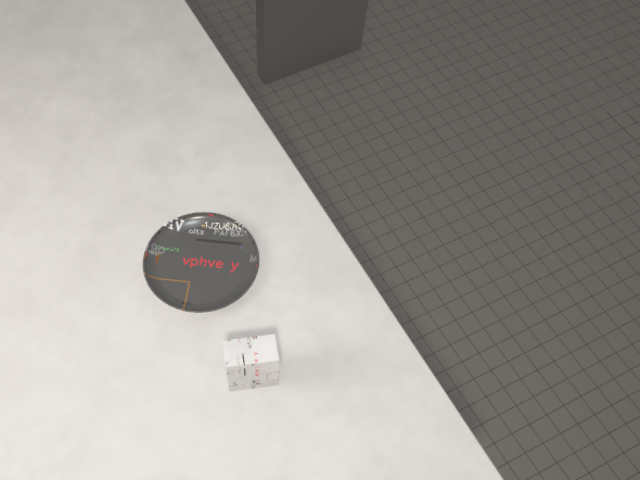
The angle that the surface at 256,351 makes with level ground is 0 degrees.
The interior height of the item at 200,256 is 9 millimetres.
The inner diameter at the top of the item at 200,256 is 140 millimetres.
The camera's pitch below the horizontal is 57 degrees.
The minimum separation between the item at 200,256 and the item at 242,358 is 68 millimetres.
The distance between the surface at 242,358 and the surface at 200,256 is 192 millimetres.
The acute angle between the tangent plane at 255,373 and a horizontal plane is 90 degrees.
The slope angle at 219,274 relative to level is 0 degrees.
